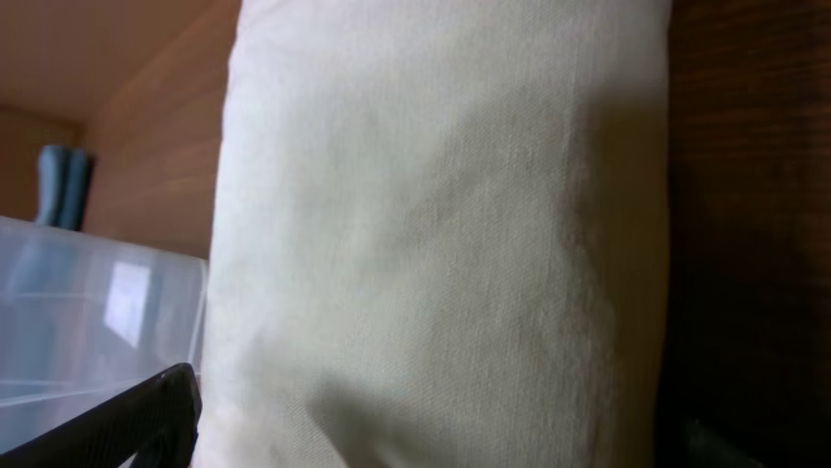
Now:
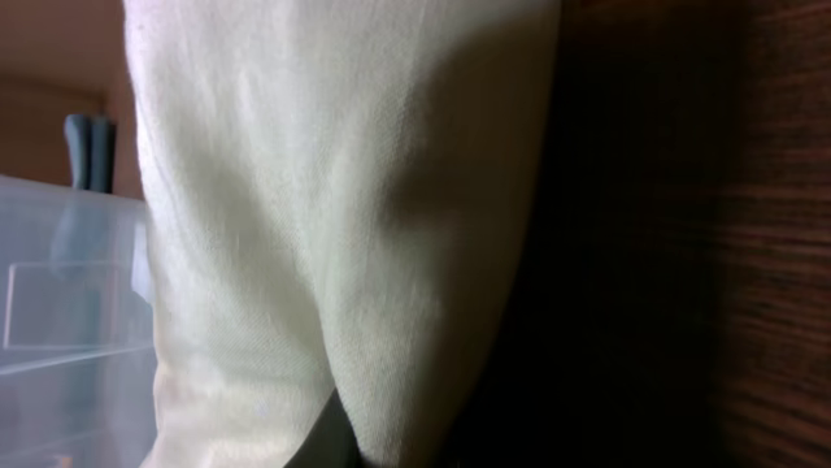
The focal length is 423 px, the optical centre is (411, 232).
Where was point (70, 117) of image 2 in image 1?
[48, 148]
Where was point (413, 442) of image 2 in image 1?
moved
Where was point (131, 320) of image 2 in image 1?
[130, 358]
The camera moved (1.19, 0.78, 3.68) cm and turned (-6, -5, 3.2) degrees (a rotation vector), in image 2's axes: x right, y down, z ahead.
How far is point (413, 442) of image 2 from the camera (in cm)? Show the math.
In image 1: it moved, so can't triangulate
Estimated depth ≈ 6.7 cm
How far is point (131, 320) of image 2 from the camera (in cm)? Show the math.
In image 1: (130, 358)
Lens distortion: small
Corrected for the turn = (130, 358) rotated by (6, 5, -3.2) degrees = (192, 319)
Parallax in x = 192 − 131 = 61 px
Pixels from centre = 192 − 411 = -219 px
Depth = (focal length × move right − pixels from centre × move ahead) ÷ parallax = (423 × 1.19 − (-219) × 3.68) ÷ 61 = (503.37 − (-805.92)) ÷ 61 = 1309.29 ÷ 61 = 21.5 cm
